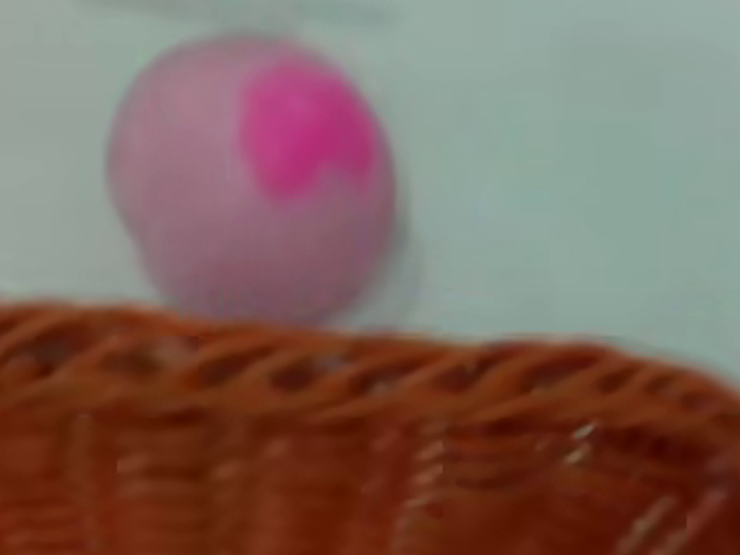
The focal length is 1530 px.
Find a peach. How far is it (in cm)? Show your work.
Location: (255, 171)
Edge pixels: (110, 179), (395, 179)
Size in the image = 395 - 110 = 285 px
Actual size ~ 6.6 cm
Distance from the camera = focal length * actual size / size in the image = 1530 * 6.6 / 285 = 35.4 cm
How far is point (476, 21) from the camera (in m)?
0.467
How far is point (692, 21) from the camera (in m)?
0.487
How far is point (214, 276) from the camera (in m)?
0.351
